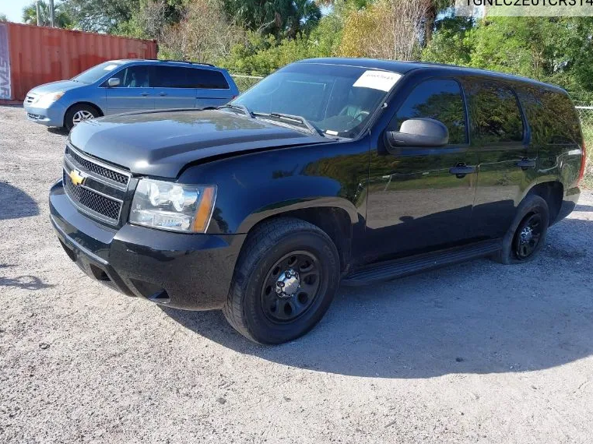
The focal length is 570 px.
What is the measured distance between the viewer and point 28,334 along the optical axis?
12.1ft

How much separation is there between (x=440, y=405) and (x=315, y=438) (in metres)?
0.85

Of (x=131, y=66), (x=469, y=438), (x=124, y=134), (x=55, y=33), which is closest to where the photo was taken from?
(x=469, y=438)

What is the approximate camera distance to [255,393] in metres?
3.30

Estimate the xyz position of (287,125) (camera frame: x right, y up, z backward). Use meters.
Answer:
(-0.07, 0.72, -4.26)

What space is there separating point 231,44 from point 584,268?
86.1 ft

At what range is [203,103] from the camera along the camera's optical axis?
13327 mm

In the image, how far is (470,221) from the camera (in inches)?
195

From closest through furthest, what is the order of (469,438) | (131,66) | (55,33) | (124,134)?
(469,438) < (124,134) < (131,66) < (55,33)

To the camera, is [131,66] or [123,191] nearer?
[123,191]

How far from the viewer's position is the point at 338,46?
79.2ft

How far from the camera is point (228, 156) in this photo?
3.40 m

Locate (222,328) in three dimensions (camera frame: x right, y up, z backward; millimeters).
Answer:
(-521, -745, -4030)

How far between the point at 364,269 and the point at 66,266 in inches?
97.7

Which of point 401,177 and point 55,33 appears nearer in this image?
point 401,177

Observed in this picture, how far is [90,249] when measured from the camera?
11.5 ft

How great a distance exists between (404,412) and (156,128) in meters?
2.40

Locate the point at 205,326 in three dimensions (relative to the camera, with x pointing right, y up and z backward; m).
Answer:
(-0.64, -0.73, -4.03)

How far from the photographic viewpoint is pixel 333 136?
406 centimetres

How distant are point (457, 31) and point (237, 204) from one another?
78.5 ft

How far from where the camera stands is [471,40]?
22.3 meters

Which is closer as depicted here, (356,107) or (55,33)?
(356,107)

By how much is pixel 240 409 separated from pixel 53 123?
33.5 ft
